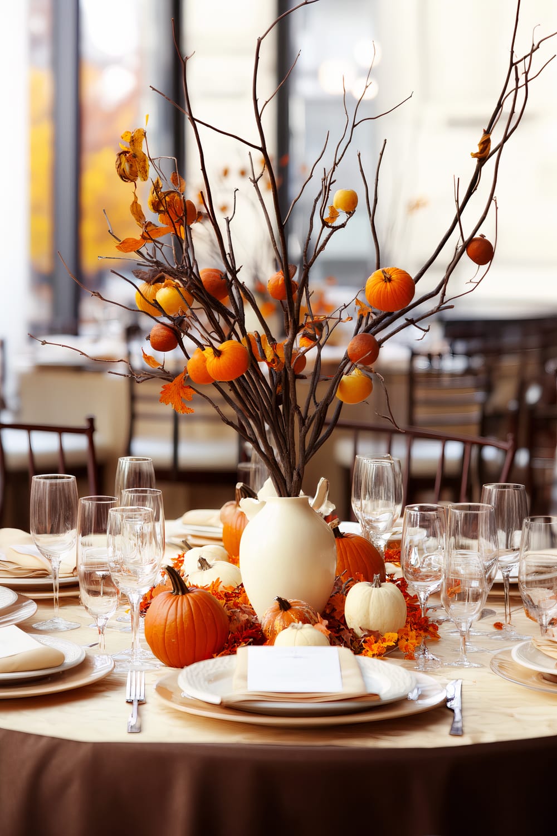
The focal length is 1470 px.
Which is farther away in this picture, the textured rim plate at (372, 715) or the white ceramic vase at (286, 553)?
I'd go with the white ceramic vase.
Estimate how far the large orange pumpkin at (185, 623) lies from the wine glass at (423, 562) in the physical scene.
Around 30.6 centimeters, point to point.
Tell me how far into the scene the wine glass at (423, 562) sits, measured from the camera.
Maybe 182.7 centimeters.
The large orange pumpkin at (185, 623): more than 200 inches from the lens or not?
Nope
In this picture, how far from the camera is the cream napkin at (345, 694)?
Estimated at 159.1 centimeters.
